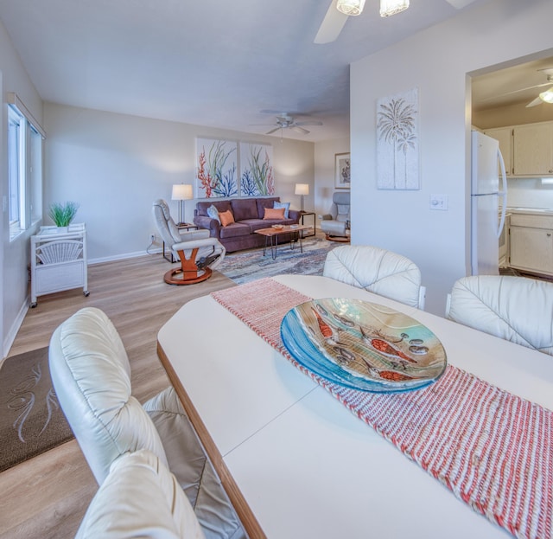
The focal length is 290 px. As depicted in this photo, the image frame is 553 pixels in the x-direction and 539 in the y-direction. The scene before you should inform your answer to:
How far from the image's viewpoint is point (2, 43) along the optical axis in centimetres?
236

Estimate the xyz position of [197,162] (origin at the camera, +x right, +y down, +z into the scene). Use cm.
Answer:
(-162, -220, 600)

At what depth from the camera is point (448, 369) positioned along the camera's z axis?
86cm

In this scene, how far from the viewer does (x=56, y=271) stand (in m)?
3.23

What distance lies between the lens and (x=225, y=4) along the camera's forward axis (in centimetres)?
208

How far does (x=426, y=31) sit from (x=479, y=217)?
5.13 feet

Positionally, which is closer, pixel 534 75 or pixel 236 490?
pixel 236 490

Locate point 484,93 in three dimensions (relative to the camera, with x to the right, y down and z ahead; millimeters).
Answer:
(2534, -2149, 3564)

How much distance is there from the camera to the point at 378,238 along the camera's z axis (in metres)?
2.95

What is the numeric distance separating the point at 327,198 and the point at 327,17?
22.7 ft

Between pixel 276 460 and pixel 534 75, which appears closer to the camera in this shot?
pixel 276 460

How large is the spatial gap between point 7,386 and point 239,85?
379cm

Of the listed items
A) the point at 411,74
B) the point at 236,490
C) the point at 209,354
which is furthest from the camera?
the point at 411,74

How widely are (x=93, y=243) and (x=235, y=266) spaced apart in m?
2.50

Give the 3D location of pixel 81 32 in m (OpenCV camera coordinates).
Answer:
(-1.65, -2.00, 2.47)

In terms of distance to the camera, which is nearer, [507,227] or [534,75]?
[534,75]

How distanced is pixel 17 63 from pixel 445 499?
4484mm

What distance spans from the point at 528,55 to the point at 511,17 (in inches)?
11.4

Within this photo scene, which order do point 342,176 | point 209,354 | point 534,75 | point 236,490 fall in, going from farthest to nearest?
point 342,176 > point 534,75 > point 209,354 > point 236,490

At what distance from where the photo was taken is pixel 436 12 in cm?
214

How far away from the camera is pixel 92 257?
5016mm

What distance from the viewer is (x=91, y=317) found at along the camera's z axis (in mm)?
857

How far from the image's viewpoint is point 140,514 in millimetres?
361
